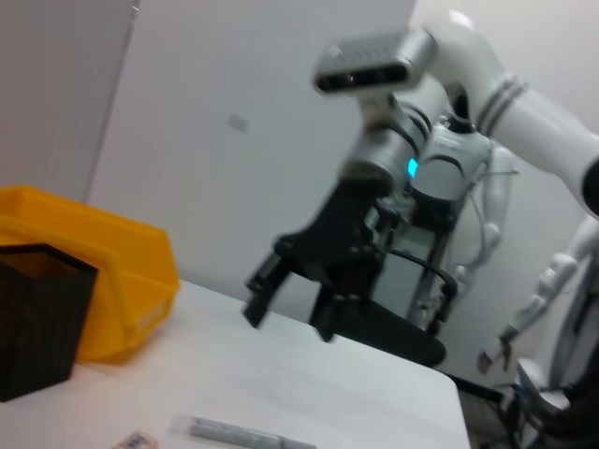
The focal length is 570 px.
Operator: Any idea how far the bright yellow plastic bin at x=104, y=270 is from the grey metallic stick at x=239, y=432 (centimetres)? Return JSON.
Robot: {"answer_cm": 19.2}
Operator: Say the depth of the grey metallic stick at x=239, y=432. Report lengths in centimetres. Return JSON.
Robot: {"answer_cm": 50.0}
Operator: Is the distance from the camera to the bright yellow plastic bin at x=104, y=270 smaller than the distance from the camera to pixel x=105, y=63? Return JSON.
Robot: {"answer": true}
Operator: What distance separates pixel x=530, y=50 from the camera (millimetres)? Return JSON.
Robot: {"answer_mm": 2397}
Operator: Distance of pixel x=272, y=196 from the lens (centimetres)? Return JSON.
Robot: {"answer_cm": 90.3}
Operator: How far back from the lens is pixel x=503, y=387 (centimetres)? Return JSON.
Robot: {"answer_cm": 294.3}
